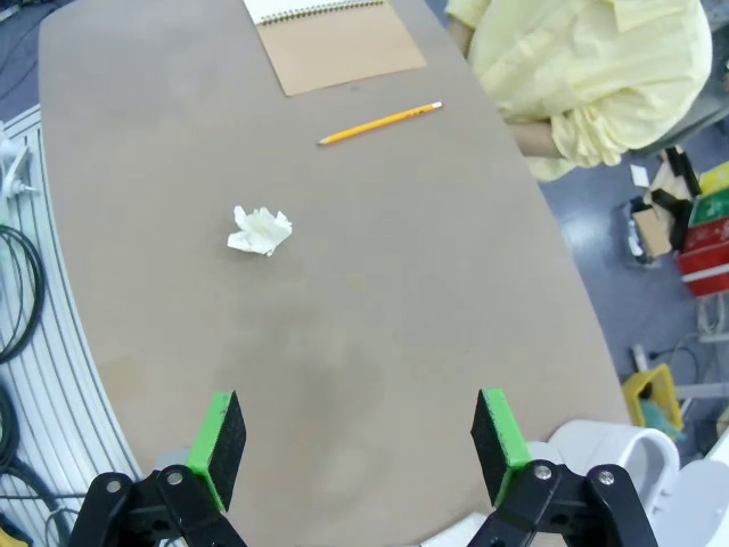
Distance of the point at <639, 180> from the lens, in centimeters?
about 180.9 centimeters

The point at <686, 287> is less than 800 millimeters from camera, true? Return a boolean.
false

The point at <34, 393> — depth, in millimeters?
about 458 millimeters

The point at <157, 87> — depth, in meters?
about 0.437 meters

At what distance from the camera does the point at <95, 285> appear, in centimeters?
about 38.6 centimeters

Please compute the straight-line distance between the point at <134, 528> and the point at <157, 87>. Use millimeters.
about 515 millimeters

